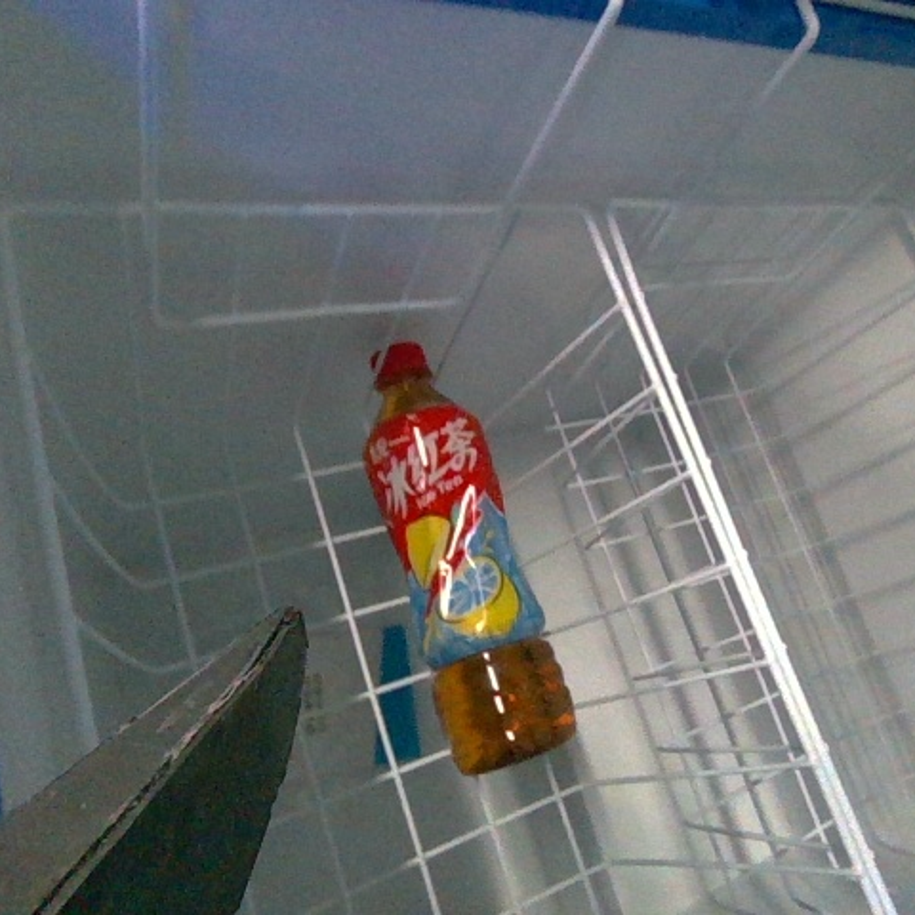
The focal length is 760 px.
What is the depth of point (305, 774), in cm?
44.7
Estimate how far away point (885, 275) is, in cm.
49.1
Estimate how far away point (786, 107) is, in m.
0.34
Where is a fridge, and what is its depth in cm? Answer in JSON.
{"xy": [750, 300], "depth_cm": 51.7}
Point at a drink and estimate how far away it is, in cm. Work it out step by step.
Pixel: (504, 706)
Endpoints: (387, 352), (522, 759)
Size in pixels = sqrt((522 - 387)**2 + (759 - 352)**2) = 429 px
Real size ~ 21.0 cm
Distance = focal length * real size / size in pixels = 760 * 21.0 / 429 = 37.2 cm
